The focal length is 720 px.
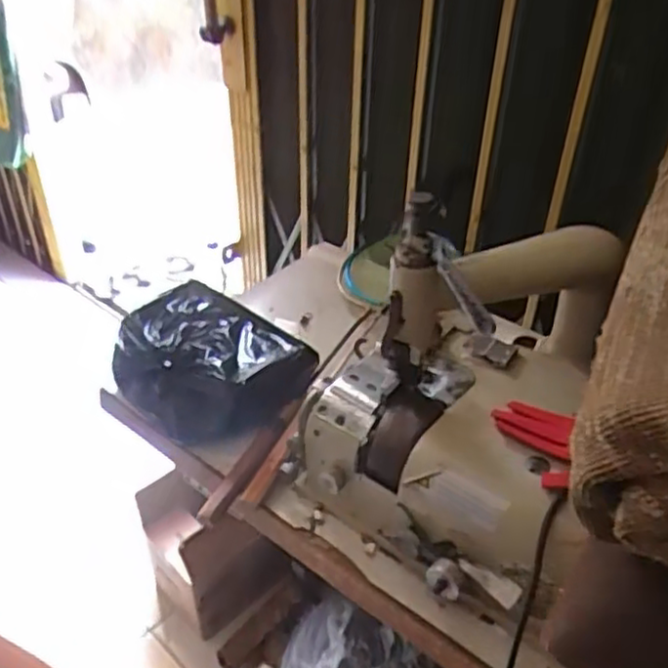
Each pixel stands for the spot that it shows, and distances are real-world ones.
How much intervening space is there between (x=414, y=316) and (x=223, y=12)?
0.745 m

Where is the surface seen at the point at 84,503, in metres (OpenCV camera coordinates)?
(-0.740, 0.503, 2.121)

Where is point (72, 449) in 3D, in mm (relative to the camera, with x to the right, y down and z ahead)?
(-796, 352, 2178)

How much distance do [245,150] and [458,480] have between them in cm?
88.7

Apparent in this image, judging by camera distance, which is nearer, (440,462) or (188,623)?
(440,462)

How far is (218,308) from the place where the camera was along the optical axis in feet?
3.212

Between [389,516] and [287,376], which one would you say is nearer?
[389,516]

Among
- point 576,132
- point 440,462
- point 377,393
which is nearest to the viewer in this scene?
point 440,462

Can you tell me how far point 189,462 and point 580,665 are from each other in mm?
515

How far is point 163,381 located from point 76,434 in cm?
145.0

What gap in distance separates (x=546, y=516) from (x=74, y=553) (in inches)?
69.88

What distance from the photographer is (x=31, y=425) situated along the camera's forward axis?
2186mm

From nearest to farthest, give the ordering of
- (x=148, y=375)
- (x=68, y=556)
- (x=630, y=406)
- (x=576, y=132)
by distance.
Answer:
(x=630, y=406)
(x=148, y=375)
(x=576, y=132)
(x=68, y=556)

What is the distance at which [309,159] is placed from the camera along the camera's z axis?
121.3 cm

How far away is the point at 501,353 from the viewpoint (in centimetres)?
79.4

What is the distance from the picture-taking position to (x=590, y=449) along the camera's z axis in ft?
1.520

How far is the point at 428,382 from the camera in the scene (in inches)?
30.11

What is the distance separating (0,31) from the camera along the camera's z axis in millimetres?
1616

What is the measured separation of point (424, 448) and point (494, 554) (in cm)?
11.7

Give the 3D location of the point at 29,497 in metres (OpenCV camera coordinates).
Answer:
(-0.903, 0.486, 2.123)

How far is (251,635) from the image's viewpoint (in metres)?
1.406

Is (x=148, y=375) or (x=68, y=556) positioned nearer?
(x=148, y=375)

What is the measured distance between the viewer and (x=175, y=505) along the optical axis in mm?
1368
